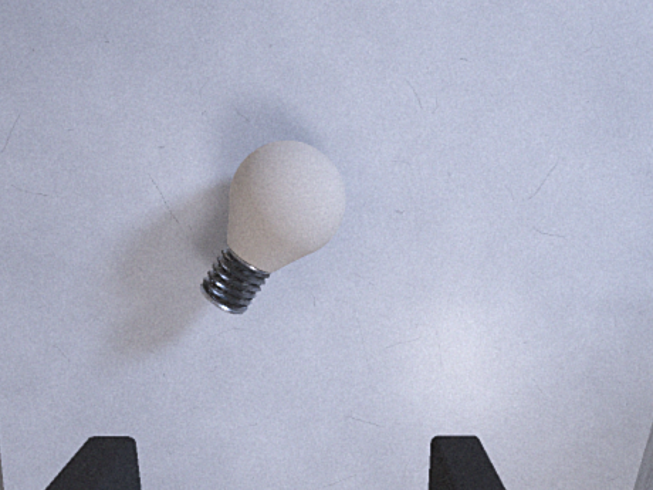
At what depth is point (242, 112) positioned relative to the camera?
0.238m

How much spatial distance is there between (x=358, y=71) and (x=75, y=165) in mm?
147

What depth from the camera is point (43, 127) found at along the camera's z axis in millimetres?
238

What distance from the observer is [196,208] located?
0.809 feet

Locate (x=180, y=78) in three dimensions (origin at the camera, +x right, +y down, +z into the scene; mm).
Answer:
(-70, -79, 235)

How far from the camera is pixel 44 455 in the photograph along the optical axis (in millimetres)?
273

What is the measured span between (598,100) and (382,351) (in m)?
0.169

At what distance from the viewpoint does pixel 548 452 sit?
0.278m

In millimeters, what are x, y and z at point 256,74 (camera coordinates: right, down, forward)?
(-34, -82, 235)

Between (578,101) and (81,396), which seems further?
(81,396)

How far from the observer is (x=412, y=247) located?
0.253 meters

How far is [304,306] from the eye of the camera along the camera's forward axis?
0.258 metres

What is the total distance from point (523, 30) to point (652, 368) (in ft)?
0.656

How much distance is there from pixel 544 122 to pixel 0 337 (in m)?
0.308

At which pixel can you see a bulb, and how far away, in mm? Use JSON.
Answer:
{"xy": [274, 219], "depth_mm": 196}

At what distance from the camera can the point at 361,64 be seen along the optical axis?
235 millimetres
